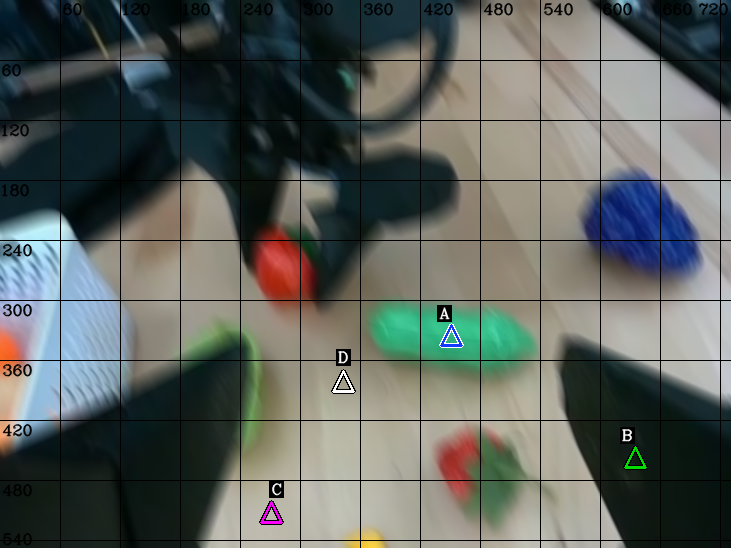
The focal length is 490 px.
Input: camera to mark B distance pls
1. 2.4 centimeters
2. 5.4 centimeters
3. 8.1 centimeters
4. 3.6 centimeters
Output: 3.
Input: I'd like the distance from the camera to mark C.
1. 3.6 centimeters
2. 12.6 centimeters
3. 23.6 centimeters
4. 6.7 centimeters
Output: 3.
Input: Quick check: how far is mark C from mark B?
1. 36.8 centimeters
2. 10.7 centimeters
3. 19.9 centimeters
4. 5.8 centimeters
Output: 3.
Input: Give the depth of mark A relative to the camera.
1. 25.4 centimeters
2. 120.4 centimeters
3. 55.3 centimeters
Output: 1.
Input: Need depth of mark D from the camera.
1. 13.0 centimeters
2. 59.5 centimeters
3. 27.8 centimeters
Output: 3.
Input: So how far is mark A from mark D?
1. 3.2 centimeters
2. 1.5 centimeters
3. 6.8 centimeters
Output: 3.
